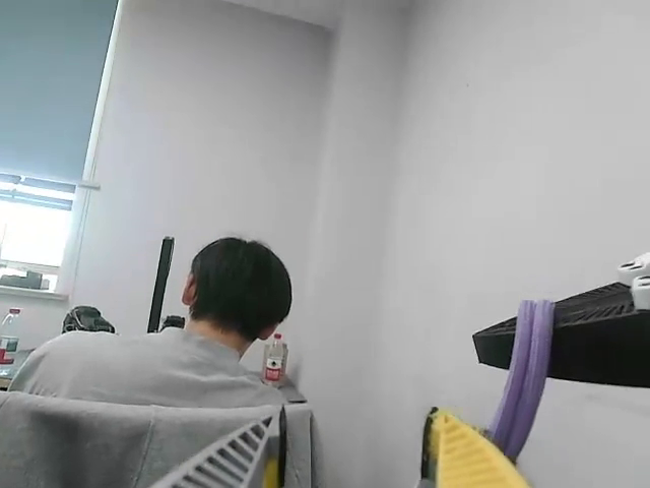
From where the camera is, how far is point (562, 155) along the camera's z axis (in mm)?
1061

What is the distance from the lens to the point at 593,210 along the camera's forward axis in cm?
94.5

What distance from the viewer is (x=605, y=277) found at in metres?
0.90

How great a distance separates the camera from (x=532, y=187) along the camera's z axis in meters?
1.14

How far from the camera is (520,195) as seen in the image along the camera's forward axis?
1.18 m

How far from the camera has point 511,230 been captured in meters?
1.20

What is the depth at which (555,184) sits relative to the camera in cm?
106.6

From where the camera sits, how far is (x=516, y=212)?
118.7 cm
